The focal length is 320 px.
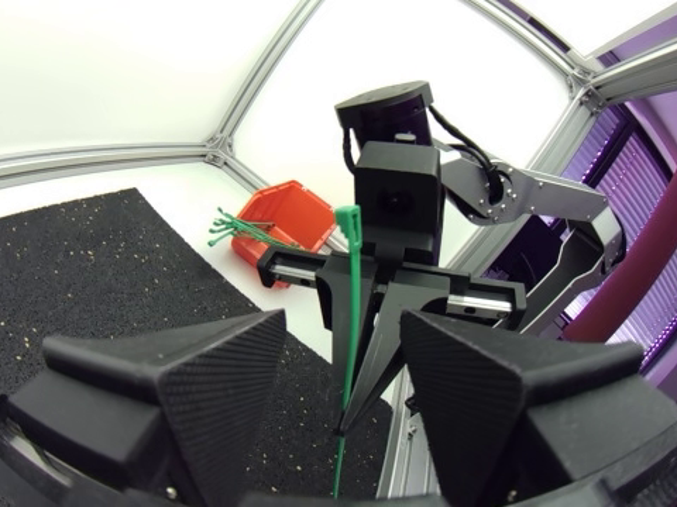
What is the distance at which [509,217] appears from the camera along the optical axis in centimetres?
25.9

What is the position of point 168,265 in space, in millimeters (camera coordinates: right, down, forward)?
(-248, 21, 422)

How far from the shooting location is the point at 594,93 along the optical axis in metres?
0.502

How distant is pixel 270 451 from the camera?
11.72 inches

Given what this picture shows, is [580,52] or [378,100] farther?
[580,52]

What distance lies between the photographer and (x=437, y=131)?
2.294 feet

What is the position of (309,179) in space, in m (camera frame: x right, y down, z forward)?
(-0.076, -0.193, 0.818)

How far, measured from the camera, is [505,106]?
0.639 m

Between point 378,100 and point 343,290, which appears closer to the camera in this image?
point 343,290

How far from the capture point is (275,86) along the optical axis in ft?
2.503

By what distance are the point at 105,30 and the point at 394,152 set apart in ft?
1.688

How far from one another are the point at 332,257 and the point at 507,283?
103 mm

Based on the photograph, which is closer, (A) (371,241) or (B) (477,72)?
(A) (371,241)

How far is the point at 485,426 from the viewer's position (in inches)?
1.74

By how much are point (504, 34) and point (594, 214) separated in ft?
1.894

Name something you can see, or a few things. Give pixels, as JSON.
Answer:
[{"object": "tie", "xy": [354, 282]}]

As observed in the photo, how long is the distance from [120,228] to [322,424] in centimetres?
39.9

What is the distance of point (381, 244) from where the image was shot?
0.569 ft
